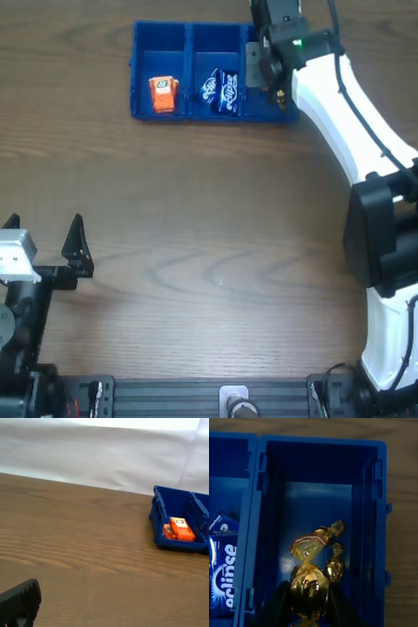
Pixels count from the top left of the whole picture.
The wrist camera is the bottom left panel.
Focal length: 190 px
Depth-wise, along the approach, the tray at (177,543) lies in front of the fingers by 25.0 cm.
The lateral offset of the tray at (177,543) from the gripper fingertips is 8.4 cm to the right.
